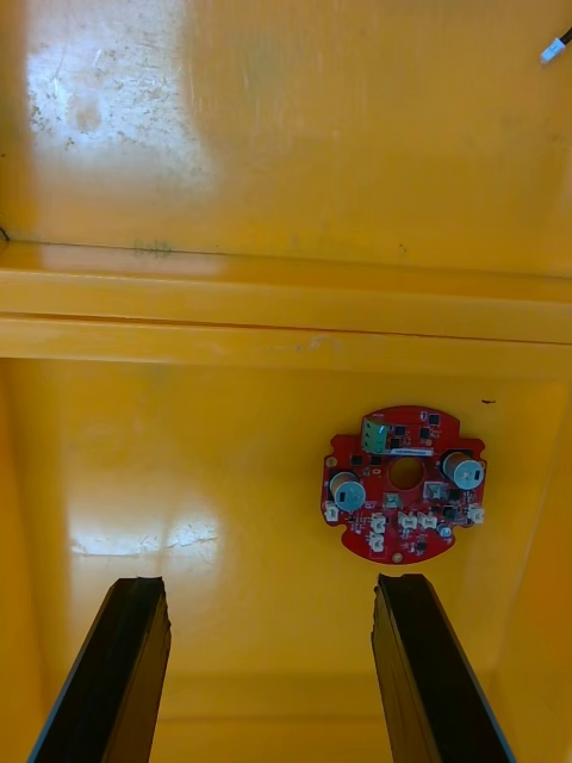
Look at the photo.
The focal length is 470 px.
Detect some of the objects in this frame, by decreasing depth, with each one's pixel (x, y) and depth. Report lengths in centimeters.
white cable connector: [476, 513], 25.7 cm
white cable connector: [375, 541], 25.7 cm
white cable connector: [429, 521], 25.6 cm
white cable connector: [378, 521], 25.5 cm
red circuit board: [410, 525], 25.5 cm
white cable connector: [406, 522], 25.5 cm
white cable connector: [331, 510], 24.8 cm

